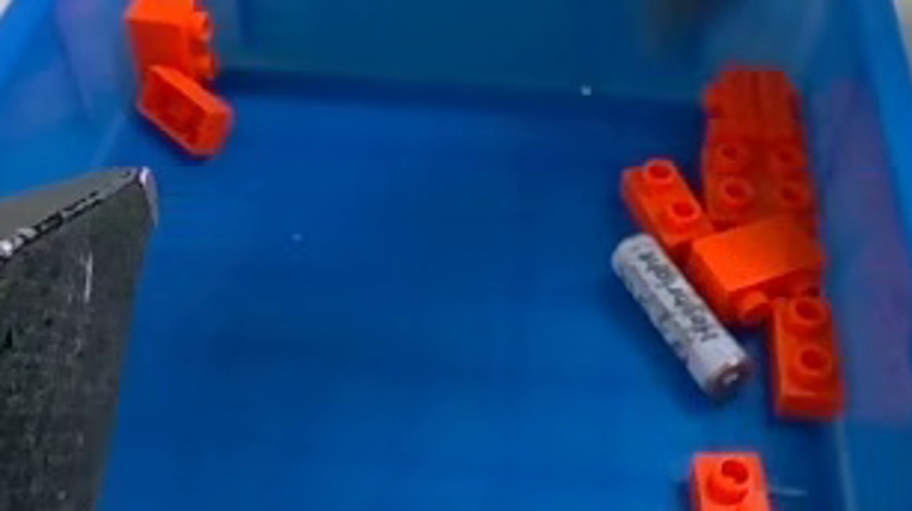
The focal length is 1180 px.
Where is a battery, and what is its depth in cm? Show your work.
Pixel: (678, 313)
Edge pixels: (622, 242), (736, 386)
Size in pixels = √((736 − 622)² + (386 − 242)²) = 184 px
Real size ≈ 4.7 cm
Depth = focal length × real size ÷ size in pixels = 1180 × 4.7 ÷ 184 = 30.1 cm
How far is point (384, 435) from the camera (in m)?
0.278
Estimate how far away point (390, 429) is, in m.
0.279
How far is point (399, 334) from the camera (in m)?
0.300
